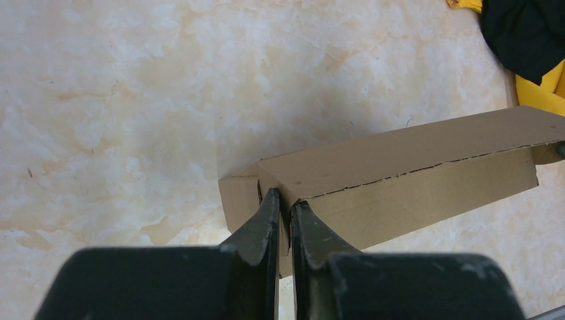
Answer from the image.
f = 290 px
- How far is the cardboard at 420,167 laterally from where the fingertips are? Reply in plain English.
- Maybe 7.8 centimeters right.
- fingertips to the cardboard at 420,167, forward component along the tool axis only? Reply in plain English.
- 2.4 centimeters more.
